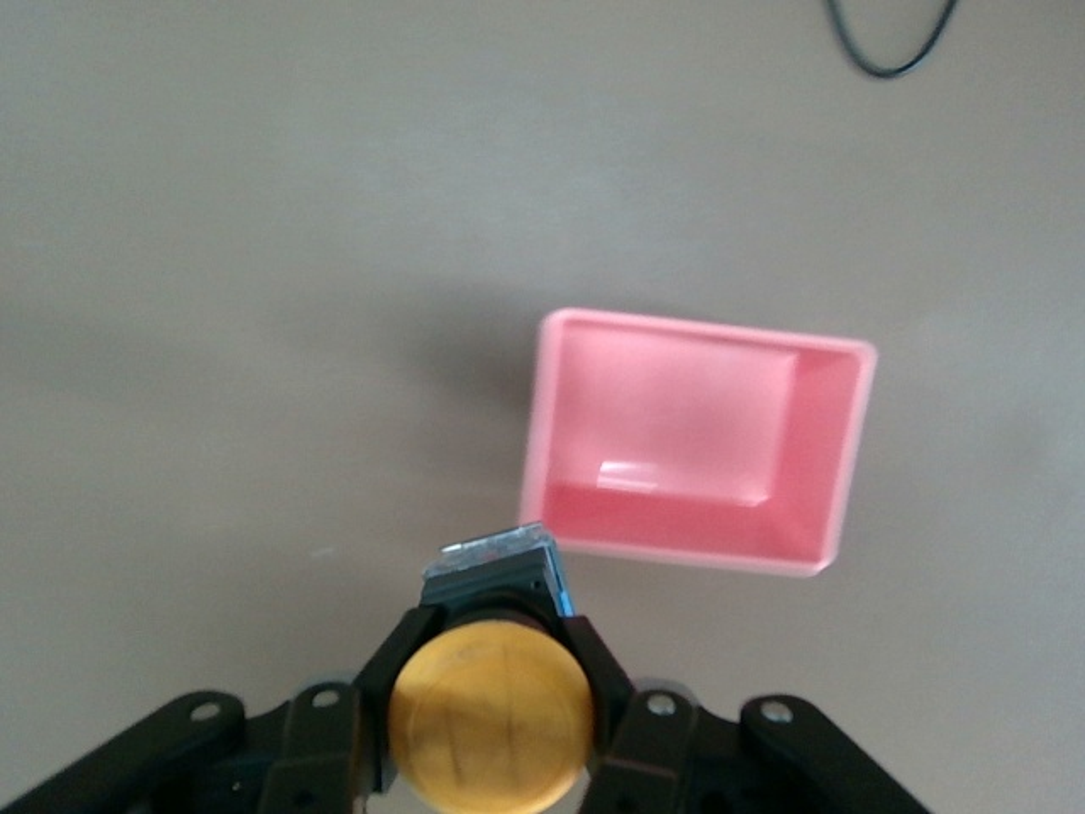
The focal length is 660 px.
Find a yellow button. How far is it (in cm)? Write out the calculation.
Location: (492, 702)
Opposite edges: (389, 717), (592, 717)
Size in pixels = 592 - 389 = 203 px
Actual size ~ 3.8 cm
Distance = focal length * actual size / size in pixels = 660 * 3.8 / 203 = 12.4 cm
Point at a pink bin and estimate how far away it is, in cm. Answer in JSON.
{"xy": [690, 441], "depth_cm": 36.5}
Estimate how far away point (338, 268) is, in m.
0.35
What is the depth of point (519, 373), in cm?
36.0
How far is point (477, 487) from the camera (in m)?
0.37
